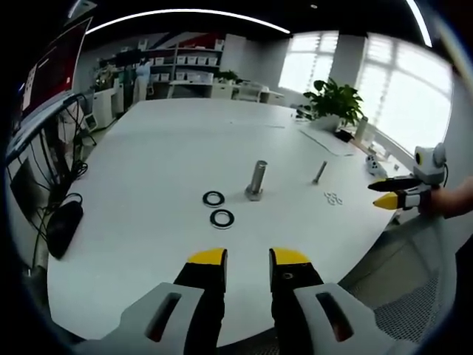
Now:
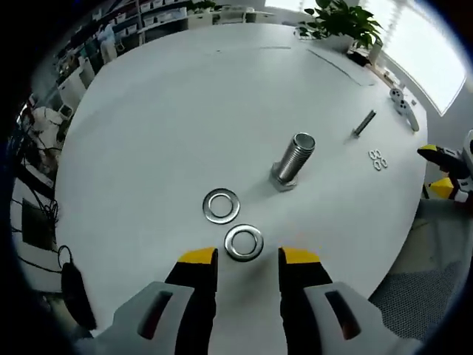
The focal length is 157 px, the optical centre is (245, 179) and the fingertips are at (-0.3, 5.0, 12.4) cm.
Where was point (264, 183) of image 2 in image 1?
[241, 194]
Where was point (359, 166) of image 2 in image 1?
[314, 199]
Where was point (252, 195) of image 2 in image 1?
[233, 199]
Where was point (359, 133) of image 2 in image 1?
[318, 180]
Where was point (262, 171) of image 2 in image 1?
[241, 190]
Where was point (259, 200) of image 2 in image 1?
[236, 201]
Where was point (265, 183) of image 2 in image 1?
[242, 195]
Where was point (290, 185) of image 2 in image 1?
[256, 195]
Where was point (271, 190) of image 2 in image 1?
[245, 199]
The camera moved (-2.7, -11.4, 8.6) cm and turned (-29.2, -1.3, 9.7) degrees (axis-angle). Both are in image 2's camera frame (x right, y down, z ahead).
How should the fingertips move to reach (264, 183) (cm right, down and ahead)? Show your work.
Same point in image 1: (241, 194)
Lens distortion: small
Without the rotation = (241, 194) rotated by (29.2, 1.3, -9.7) degrees = (240, 111)
Parallax in y = 111 - 183 = -72 px
Pixels from centre = 111 - 179 = -68 px
Depth = (focal length * move down - pixels from centre * move ahead) / parallax = (157 * (-11.4) - (-68) * 8.6) / (-72) = (-1789.8 - (-584.8)) / (-72) = -1205 / (-72) = 16.7 cm
Right of the camera = (x - centre x) * depth / focal length = (264 - 245) * 16.7 / 157 = 2.0 cm
Down from the camera = (y - centre y) * depth / focal length = (183 - 179) * 16.7 / 157 = 0.4 cm
Offset = (right, down, depth) - fingertips = (2.0, 0.4, 16.7) - (-0.3, 5.0, 12.4) = (2.3, -4.6, 4.3) cm
If I closed now, would that point be between the fingertips? no
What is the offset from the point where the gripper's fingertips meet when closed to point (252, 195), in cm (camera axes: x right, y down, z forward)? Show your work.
Same point in image 1: (233, 199)
Lens distortion: small
Without the rotation = (233, 199) rotated by (29.2, 1.3, -9.7) degrees = (233, 118)
Parallax in y = 118 - 195 = -77 px
Pixels from centre = 118 - 179 = -61 px
Depth = (focal length * move down - pixels from centre * move ahead) / parallax = (157 * (-11.4) - (-61) * 8.6) / (-77) = (-1789.8 - (-524.6)) / (-77) = -1265.2 / (-77) = 16.4 cm
Right of the camera = (x - centre x) * depth / focal length = (252 - 245) * 16.4 / 157 = 0.7 cm
Down from the camera = (y - centre y) * depth / focal length = (195 - 179) * 16.4 / 157 = 1.7 cm
Offset = (right, down, depth) - fingertips = (0.7, 1.7, 16.4) - (-0.3, 5.0, 12.4) = (1.0, -3.3, 4.0) cm
If I closed now, would that point be between the fingertips? no
